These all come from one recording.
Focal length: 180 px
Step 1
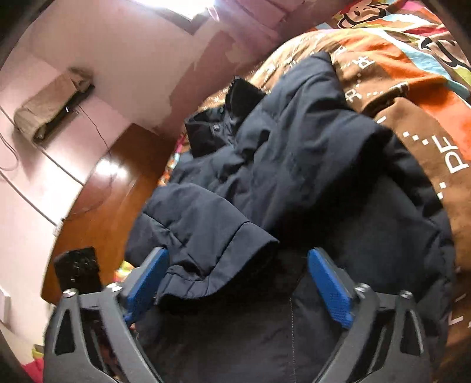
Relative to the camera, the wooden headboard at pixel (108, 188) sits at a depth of 95.0 cm.
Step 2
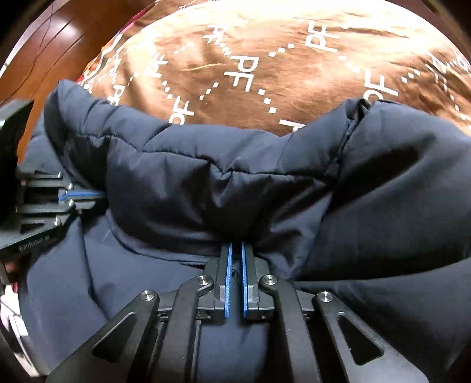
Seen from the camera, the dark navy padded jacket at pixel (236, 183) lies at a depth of 8.5 cm.
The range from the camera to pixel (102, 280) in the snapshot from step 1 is 72.6 cm.
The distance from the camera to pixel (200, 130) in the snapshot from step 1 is 39.3 cm.
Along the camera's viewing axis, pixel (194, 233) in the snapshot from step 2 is 10.5 cm out.
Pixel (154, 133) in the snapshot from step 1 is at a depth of 132.6 cm.
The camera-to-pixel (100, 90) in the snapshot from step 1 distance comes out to 101.9 cm.
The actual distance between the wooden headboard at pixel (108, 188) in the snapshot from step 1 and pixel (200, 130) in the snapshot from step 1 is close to 92.7 cm.
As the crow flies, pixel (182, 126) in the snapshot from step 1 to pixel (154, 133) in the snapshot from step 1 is 25.2 cm.
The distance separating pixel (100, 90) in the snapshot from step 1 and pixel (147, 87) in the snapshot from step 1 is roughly 53.7 cm.
